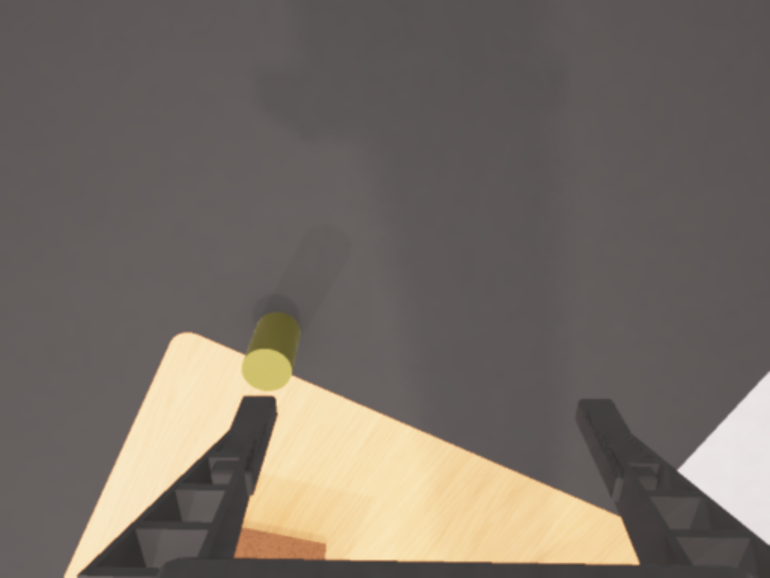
Must the end effector translate rightward to align with the cylinder?
Options: No | Yes
Answer: No
Must the end effector translate rightward to align with point (87, 342)?
Options: No | Yes
Answer: No
Must the end effector translate rightward to align with point (287, 154)?
Options: Yes | No
Answer: No
Must the end effector translate rightward to align with point (600, 240)?
Options: No | Yes
Answer: Yes
wrist cam: point (287, 154) above or below the jaws' center line, how far
Options: 3.9 cm down | 3.9 cm up
Answer: 3.9 cm up
